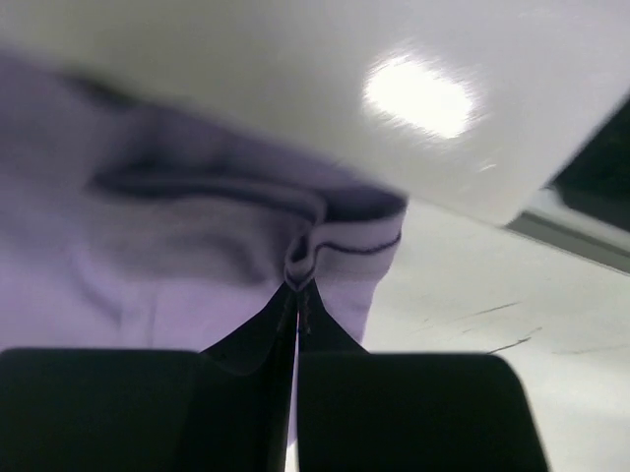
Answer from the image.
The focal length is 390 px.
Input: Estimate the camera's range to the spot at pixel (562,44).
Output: 9.5 centimetres.
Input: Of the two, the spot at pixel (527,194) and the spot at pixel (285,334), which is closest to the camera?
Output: The spot at pixel (285,334).
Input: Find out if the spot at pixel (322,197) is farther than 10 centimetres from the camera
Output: Yes.
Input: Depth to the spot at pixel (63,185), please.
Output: 13.1 centimetres.
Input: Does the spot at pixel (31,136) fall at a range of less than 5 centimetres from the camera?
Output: No.
